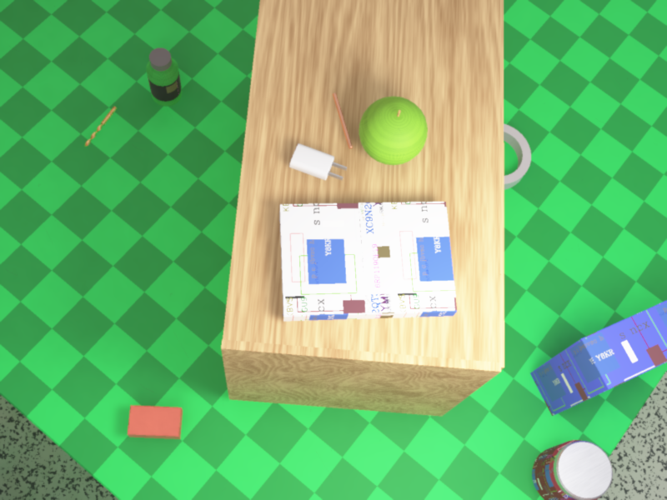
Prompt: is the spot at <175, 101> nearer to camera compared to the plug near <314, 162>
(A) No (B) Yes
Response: (A) No

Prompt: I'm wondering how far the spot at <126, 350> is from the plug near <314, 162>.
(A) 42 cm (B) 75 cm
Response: (A) 42 cm

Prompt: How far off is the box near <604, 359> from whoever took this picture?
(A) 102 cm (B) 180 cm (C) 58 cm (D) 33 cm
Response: (A) 102 cm

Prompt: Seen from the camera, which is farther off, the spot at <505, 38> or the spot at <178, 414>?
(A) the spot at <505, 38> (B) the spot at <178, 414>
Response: (A) the spot at <505, 38>

